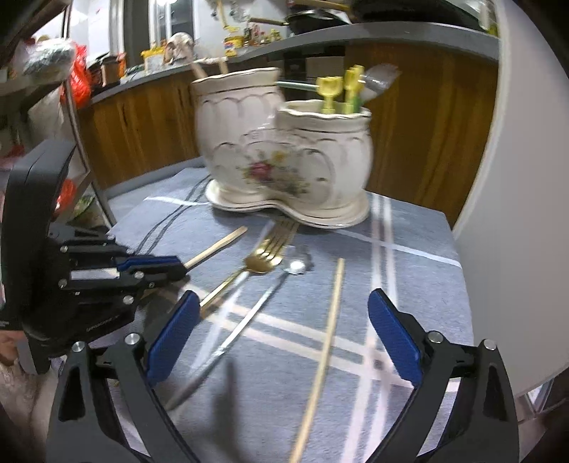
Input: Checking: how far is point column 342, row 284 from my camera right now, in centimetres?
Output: 17.4 cm
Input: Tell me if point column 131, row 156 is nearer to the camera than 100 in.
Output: Yes
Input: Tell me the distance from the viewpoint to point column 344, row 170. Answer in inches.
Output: 6.4 in
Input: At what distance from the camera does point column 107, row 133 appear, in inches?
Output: 39.2 in
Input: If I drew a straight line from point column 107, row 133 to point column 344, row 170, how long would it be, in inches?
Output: 62.8 in
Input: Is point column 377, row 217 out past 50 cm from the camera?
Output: No
